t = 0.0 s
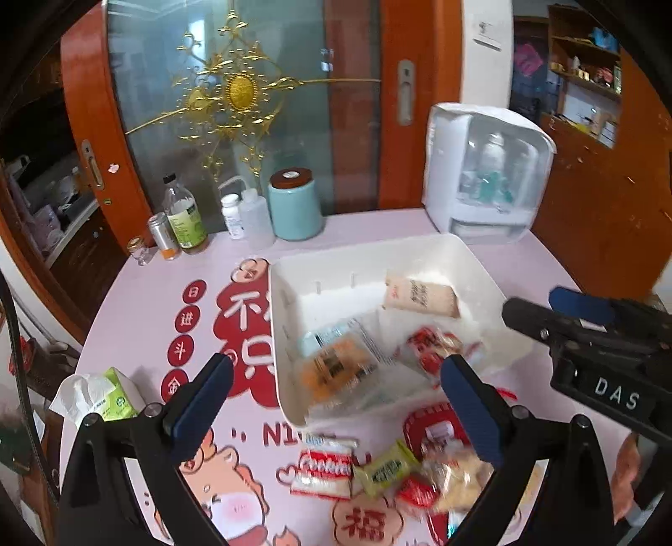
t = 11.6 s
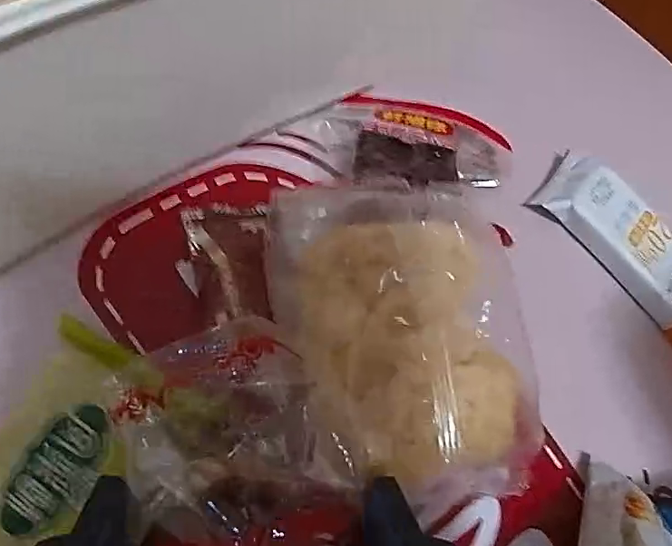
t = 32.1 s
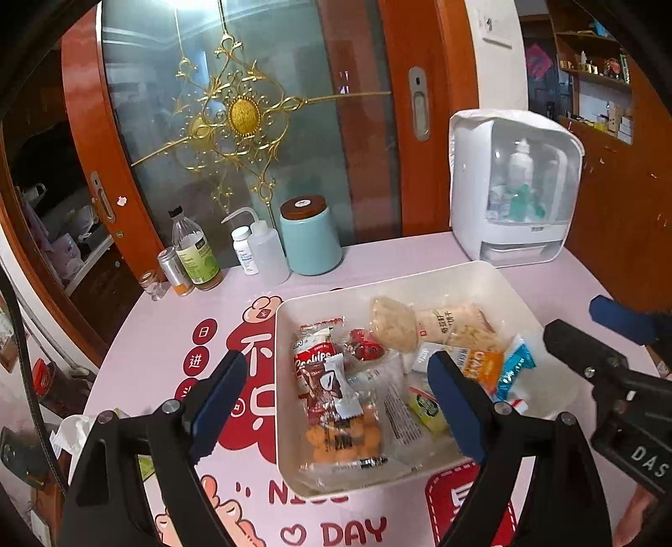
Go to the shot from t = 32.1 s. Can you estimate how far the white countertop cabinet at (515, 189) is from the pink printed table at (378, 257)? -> 31.1 centimetres or so.
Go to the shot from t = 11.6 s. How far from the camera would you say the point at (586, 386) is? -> The point at (586, 386) sits about 18.8 centimetres away.
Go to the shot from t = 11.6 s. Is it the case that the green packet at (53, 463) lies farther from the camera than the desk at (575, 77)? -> No.
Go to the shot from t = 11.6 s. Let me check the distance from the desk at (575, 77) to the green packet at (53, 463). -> 35.9 centimetres or so.
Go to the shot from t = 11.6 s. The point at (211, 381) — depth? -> It's 10.6 centimetres away.
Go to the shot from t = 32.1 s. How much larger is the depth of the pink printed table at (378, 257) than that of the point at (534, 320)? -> 28.9 centimetres behind.
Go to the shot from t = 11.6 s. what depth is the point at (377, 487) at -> It's about 10.6 centimetres away.
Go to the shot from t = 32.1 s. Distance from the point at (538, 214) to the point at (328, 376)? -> roughly 46.3 centimetres
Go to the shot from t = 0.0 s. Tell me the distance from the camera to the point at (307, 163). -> About 56.0 centimetres.
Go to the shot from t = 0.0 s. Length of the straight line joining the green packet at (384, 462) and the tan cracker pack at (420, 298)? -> That's roughly 25.7 centimetres.
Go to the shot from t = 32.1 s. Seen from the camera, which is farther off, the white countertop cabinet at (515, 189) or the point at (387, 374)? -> The white countertop cabinet at (515, 189) is the more distant one.
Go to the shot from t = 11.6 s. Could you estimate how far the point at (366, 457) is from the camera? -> About 11.2 centimetres from the camera.
